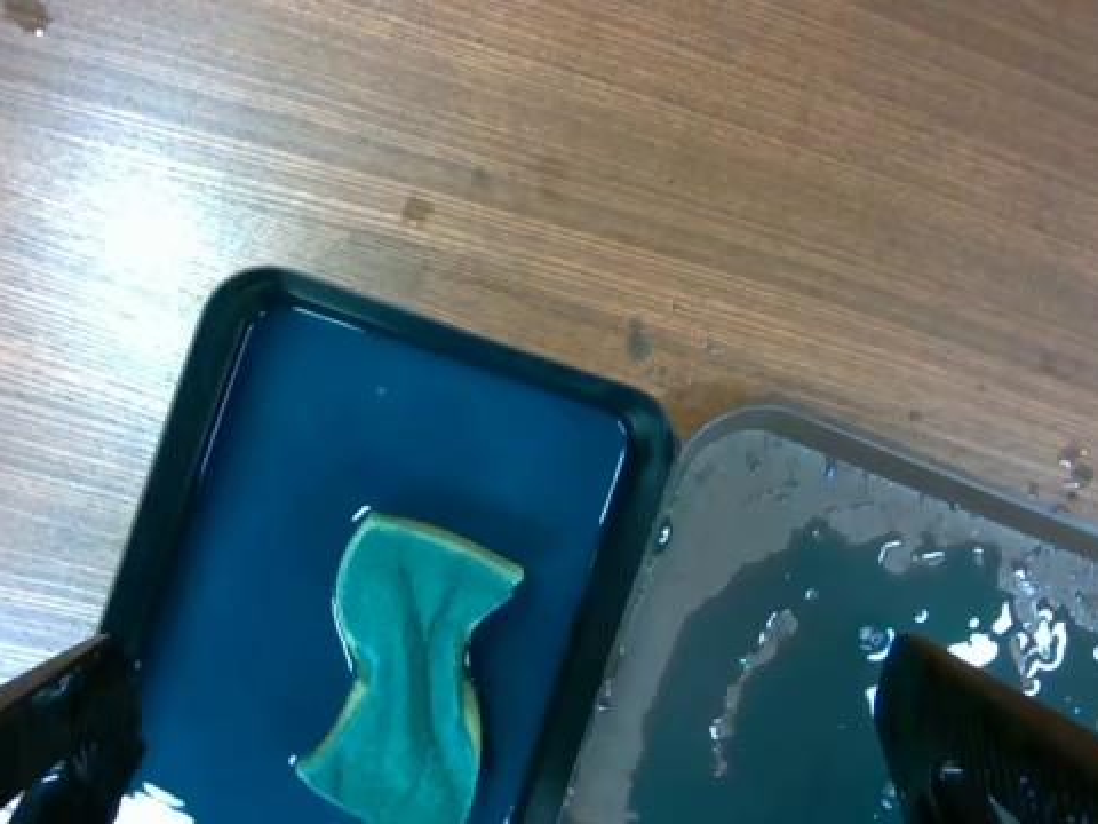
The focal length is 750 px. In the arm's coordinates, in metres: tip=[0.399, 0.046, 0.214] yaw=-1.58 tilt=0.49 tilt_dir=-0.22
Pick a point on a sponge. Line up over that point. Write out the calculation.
Sponge: pixel (394, 763)
Spot straight below the gripper: (449, 503)
Error right in the picture ~ -0.021 m
Error up in the picture ~ -0.099 m
Picture right, in the arm's axes = (cos(yaw), sin(yaw)) = (cos(-1.58), sin(-1.58)) = (-0.009, -1.000)
Picture up, in the arm's axes = (-sin(yaw), cos(yaw)) = (1.000, -0.009)
Move = error right * picture right + error up * picture up = -0.021 * (-0.009, -1.000) + (-0.099) * (1.000, -0.009) = (-0.099, 0.022) m
New position = tip + move = (0.399, 0.046) + (-0.099, 0.022) = (0.300, 0.068) m
Length of the move = sqrt((-0.099)**2 + 0.022**2) = 0.101 m
Lined up to begin with (within 0.02 m)? 0.101 >= 0.02, so no
